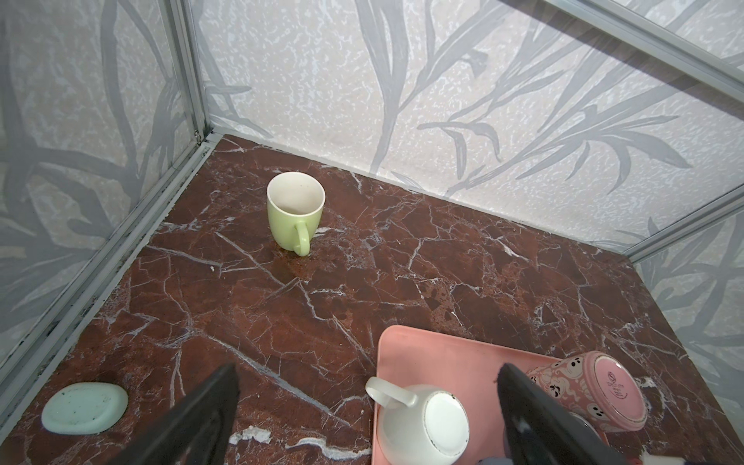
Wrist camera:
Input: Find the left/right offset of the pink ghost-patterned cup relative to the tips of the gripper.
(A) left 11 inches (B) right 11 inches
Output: (B) right 11 inches
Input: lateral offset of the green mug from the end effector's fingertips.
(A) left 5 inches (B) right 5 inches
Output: (A) left 5 inches
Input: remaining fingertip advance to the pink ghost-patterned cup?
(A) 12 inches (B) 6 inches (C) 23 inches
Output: (B) 6 inches
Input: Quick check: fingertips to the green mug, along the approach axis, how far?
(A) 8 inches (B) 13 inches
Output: (B) 13 inches
